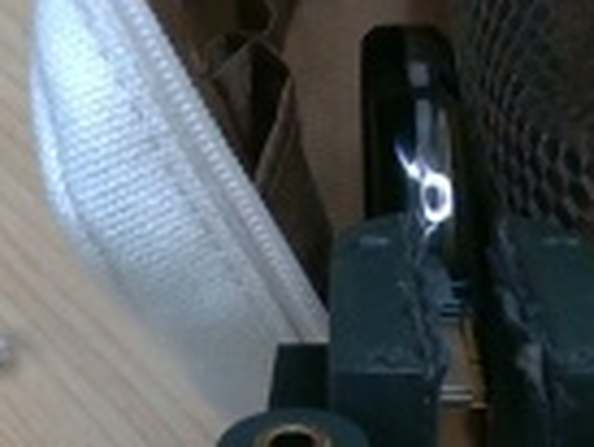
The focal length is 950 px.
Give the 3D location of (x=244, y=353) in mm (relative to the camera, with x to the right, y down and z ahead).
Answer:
(-5, 12, 88)

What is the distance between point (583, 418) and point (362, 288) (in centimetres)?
2.4

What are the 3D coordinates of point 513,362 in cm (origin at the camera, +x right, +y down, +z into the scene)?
(2.0, 1.3, 8.5)

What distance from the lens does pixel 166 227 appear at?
0.316ft

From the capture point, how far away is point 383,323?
83mm

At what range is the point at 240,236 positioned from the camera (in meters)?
0.094

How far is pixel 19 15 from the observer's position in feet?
0.781

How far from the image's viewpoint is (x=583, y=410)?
74mm

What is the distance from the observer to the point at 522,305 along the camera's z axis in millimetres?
86

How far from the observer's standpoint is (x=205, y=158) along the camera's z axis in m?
0.095

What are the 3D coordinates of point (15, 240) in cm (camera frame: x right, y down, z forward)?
(-5.9, 0.4, 20.5)

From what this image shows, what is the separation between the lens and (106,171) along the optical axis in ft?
0.307

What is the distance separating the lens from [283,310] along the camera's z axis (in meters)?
0.085

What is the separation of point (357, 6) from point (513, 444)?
161 mm
